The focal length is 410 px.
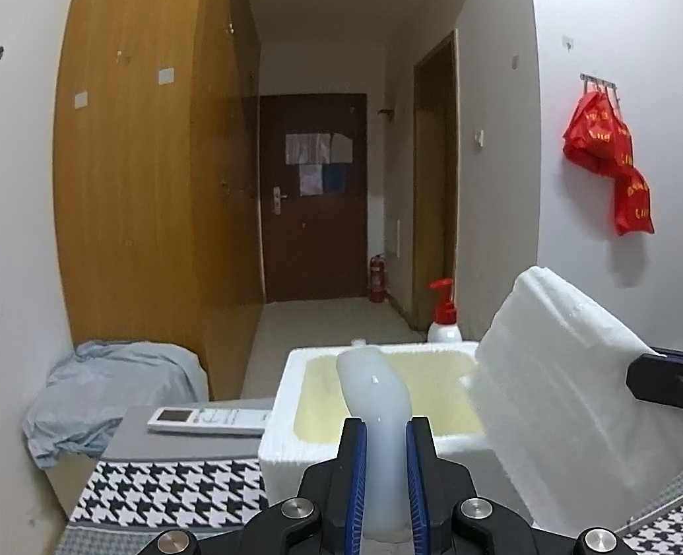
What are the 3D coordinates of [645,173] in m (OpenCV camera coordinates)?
(1.322, -0.514, 1.396)

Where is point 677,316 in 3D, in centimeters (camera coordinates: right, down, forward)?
(172.1, 14.8, 156.6)

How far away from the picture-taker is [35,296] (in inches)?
44.76

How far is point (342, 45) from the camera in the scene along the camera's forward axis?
11.817ft

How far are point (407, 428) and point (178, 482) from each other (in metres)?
0.405

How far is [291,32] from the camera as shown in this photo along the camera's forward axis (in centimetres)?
320.6

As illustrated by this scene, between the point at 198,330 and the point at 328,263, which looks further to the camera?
the point at 328,263

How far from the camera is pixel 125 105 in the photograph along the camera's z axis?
1.241 meters

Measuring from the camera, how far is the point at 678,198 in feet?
4.721

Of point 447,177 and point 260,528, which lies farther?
point 447,177

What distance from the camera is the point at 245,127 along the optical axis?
2.790m

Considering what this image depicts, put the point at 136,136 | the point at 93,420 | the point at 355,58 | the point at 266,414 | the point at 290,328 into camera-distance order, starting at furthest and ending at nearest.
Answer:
the point at 355,58
the point at 290,328
the point at 136,136
the point at 93,420
the point at 266,414

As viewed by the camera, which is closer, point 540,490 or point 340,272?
point 540,490

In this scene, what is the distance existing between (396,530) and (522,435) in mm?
102

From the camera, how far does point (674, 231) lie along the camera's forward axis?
1.470 metres

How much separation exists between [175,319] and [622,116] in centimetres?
198.9

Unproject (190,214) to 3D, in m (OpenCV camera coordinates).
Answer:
(-0.533, -0.231, 1.356)

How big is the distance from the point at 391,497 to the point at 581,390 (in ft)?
0.326

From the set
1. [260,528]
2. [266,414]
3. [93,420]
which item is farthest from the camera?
[93,420]

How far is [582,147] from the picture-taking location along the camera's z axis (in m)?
1.253

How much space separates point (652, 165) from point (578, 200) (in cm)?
50.9

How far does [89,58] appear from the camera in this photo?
1.176 m

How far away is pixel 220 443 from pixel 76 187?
1291 millimetres
